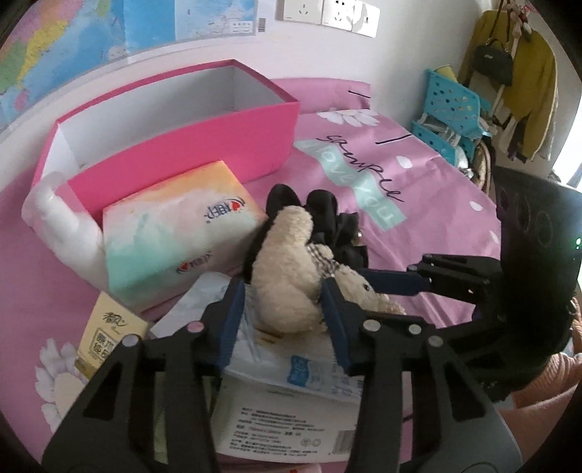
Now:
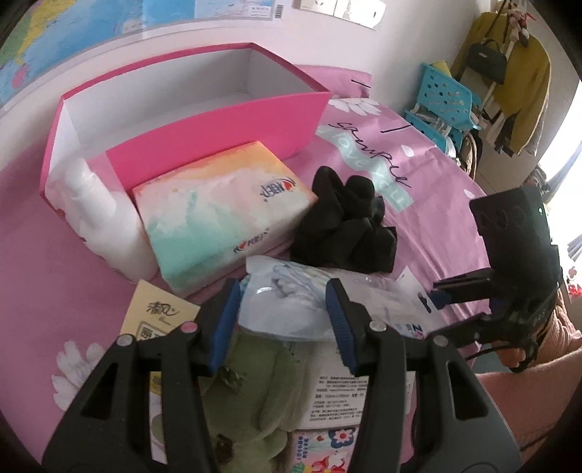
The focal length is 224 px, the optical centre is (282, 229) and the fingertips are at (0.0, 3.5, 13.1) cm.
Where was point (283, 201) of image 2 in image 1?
[227, 222]
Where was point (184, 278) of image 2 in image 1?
[130, 293]
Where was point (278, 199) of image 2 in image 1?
[222, 221]
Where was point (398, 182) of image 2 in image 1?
[390, 196]
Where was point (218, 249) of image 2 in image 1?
[157, 268]
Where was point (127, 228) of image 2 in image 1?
[88, 244]
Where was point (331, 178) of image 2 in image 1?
[287, 196]
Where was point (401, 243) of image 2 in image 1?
[380, 266]
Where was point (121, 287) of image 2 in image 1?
[88, 296]
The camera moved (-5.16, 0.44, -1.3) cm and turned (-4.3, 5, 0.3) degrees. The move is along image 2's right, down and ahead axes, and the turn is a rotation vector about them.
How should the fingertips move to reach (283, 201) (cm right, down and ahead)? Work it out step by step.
In image 1: (227, 222)
Lens distortion: small
Corrected for the turn = (227, 222) rotated by (4.3, -5, -0.3) degrees = (205, 205)
Shift in x = 205 - 283 = -78 px
Pixels from centre = 205 - 282 = -77 px
Depth = (focal length * move right - pixels from centre * move ahead) / shift = (224 * (-5.16) - (-77) * (-1.3)) / (-78) = (-1155.84 - 100.1) / (-78) = -1255.94 / (-78) = 16.1 cm
Right of the camera = (x - centre x) * depth / focal length = (283 - 282) * 16.1 / 224 = 0.1 cm
Down from the camera = (y - centre y) * depth / focal length = (201 - 229) * 16.1 / 224 = -2.0 cm
From the fingertips = (right, down, depth) - fingertips = (0.1, -2.0, 16.1) - (0.0, 3.5, 13.1) = (0.1, -5.5, 3.0) cm
Between the fingers? no
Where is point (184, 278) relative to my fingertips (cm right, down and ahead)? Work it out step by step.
In image 1: (130, 293)
Lens distortion: too large to triangulate
Depth by eye ~ 13.0 cm
Right of the camera ~ -6.2 cm
Down from the camera ~ 3.1 cm
From the fingertips = (right, down, depth) - fingertips = (-6.2, 3.1, 13.0) - (0.0, 3.5, 13.1) = (-6.2, -0.4, -0.1) cm
Between the fingers? no
